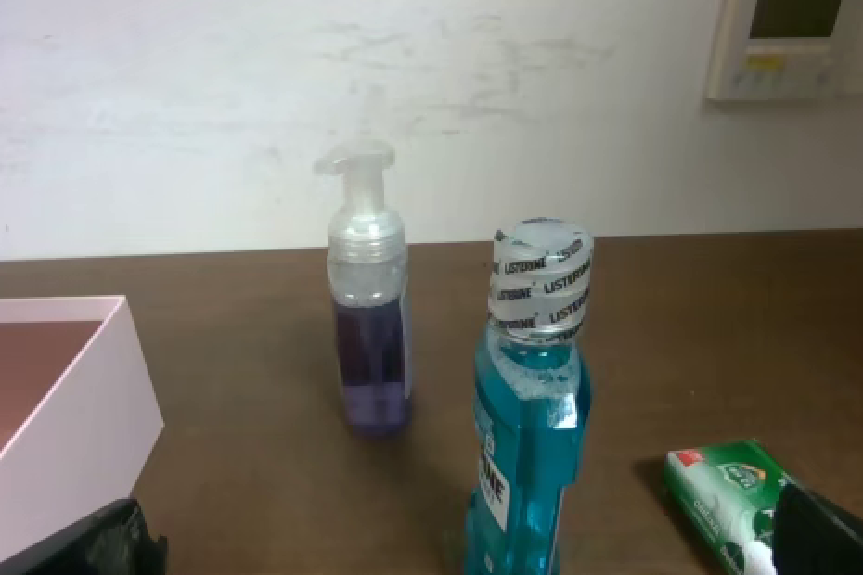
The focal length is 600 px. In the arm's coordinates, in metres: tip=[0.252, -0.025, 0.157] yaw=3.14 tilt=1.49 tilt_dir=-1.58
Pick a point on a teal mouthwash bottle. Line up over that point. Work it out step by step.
Teal mouthwash bottle: at (526, 464)
Going straight down, the gripper lands: below the picture
Offset right in the picture ≈ 0.030 m
Offset up in the picture ≈ 0.081 m
Picture right, in the arm's axes = (cos(yaw), sin(yaw)) = (cos(3.14), sin(3.14)) = (-1.000, 0.002)
Picture up, in the arm's axes = (-sin(yaw), cos(yaw)) = (-0.002, -1.000)
Move = offset right × picture right + offset up × picture up = 0.030 × (-1.000, 0.002) + 0.081 × (-0.002, -1.000) = (-0.030, -0.081) m
Target = tip + move = (0.252, -0.025) + (-0.030, -0.081) = (0.222, -0.106) m
Distance to move = √((-0.030)² + (-0.081)²) = 0.086 m
Lined up before moving (within 0.02 m)? 0.086 ≥ 0.02, so no
